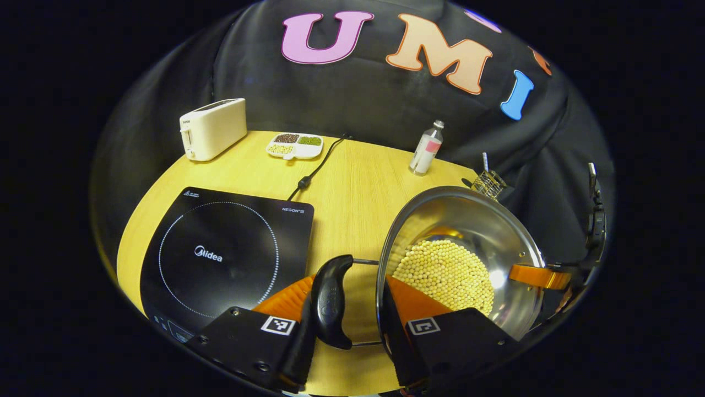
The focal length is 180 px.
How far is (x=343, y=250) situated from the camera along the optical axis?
0.279 metres

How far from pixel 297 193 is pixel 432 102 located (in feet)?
1.750

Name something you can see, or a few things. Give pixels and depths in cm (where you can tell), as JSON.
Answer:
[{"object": "clear bottle", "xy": [426, 149]}, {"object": "divided dish", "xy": [294, 145], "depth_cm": 46.1}, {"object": "flat glossy black cooktop", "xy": [226, 256], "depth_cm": 16.2}, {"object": "round polished steel pot", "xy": [468, 232], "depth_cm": 21.2}, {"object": "boxy white toaster", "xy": [212, 128], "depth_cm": 30.6}]

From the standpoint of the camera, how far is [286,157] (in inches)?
15.99

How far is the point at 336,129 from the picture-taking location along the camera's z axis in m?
0.585

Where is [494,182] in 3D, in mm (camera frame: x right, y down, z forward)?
(453, -74, 424)

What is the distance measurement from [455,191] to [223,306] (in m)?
0.303

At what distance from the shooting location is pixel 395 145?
24.32 inches

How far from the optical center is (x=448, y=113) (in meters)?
0.476

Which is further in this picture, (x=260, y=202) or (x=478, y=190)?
(x=478, y=190)

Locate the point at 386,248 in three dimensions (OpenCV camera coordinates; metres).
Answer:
(0.025, 0.039, 0.127)

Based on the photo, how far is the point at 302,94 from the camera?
474 millimetres

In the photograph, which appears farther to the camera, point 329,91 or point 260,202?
point 329,91

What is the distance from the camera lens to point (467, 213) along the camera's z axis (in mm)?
199

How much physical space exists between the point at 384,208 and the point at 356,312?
24.4 cm

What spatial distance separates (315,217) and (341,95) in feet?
1.507

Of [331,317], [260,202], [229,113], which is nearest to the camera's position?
[331,317]

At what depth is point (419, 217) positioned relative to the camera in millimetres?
183
